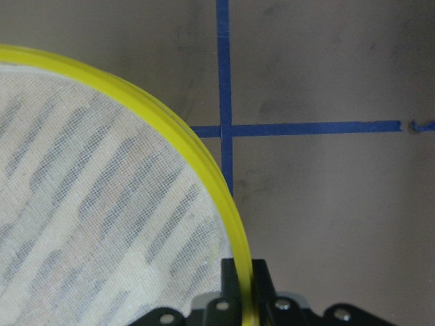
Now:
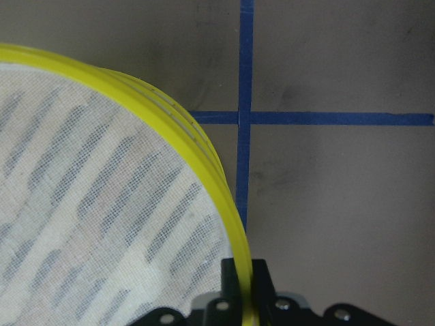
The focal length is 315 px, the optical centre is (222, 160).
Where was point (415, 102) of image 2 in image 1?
[382, 110]
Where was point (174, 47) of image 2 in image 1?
[159, 70]
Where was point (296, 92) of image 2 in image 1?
[272, 106]
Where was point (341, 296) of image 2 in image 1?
[326, 294]
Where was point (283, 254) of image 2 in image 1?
[269, 256]
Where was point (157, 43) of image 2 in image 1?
[144, 68]
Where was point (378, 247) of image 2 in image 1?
[357, 246]
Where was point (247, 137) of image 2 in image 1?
[229, 149]
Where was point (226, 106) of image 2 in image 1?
[209, 121]
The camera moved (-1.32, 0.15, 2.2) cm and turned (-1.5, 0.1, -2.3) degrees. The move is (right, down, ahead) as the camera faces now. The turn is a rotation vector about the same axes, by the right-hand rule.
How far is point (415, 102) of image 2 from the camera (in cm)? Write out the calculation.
In image 1: (382, 110)
Lens distortion: small
With the camera's turn undone = (382, 110) rotated by (1.5, -0.1, 2.3) degrees = (384, 108)
Shift in x = 384 - 415 = -31 px
Pixels from centre = 384 - 222 = 162 px
Depth = (focal length × move right - pixels from centre × move ahead) / shift = (315 × (-1.32) - 162 × 2.2) / (-31) = (-415.8 - 356.4) / (-31) = -772.2 / (-31) = 24.9 cm
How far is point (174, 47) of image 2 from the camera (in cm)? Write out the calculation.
In image 1: (159, 70)
Lens distortion: small
With the camera's turn undone = (159, 70) rotated by (1.5, -0.1, 2.3) degrees = (162, 58)
Shift in x = 162 - 174 = -12 px
Pixels from centre = 162 - 222 = -60 px
Depth = (focal length × move right - pixels from centre × move ahead) / shift = (315 × (-1.32) - (-60) × 2.2) / (-12) = (-415.8 - (-132)) / (-12) = -283.8 / (-12) = 23.7 cm
